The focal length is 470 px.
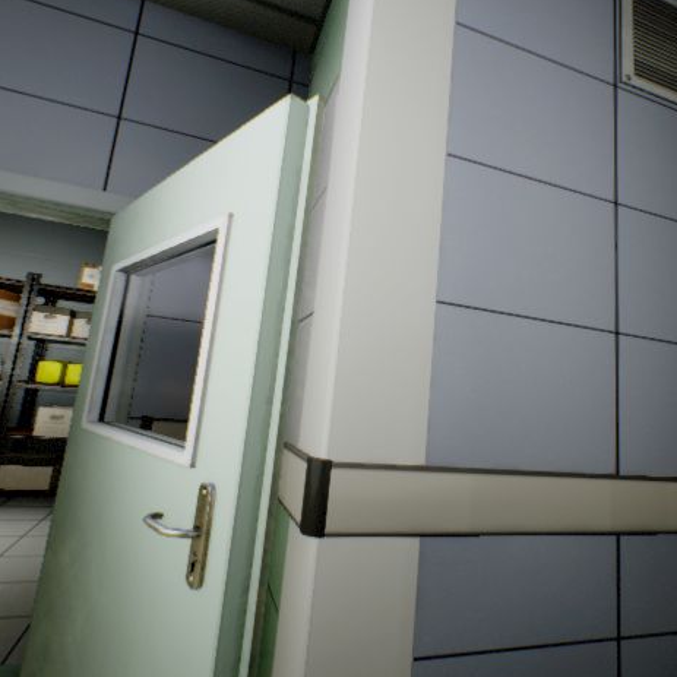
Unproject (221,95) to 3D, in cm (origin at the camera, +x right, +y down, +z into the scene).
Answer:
(-63, -133, 256)

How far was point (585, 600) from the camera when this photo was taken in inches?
56.5

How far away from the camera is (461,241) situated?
1.44 metres

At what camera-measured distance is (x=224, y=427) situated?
114cm

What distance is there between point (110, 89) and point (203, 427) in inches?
81.3

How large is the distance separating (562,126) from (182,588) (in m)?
1.85

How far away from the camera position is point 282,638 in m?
1.36

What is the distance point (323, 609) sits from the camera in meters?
1.19

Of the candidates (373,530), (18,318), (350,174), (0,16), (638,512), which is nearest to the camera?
(373,530)

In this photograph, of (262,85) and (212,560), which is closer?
(212,560)

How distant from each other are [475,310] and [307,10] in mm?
1991

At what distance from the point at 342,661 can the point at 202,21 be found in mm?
2990

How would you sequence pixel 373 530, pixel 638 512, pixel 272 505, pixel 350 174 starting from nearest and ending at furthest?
1. pixel 272 505
2. pixel 373 530
3. pixel 350 174
4. pixel 638 512

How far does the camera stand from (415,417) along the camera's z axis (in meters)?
1.30

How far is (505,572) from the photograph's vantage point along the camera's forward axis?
137 centimetres

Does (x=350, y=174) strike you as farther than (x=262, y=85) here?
No

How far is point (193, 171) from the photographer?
158 cm

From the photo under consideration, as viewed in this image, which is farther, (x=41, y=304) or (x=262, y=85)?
(x=41, y=304)

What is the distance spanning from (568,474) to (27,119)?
276cm

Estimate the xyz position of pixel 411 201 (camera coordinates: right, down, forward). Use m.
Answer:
(0.22, -0.41, 1.37)

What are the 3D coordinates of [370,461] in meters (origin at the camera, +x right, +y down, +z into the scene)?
(0.09, 0.32, 1.26)

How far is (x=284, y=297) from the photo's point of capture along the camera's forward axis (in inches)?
44.9

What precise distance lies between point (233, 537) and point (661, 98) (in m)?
2.20
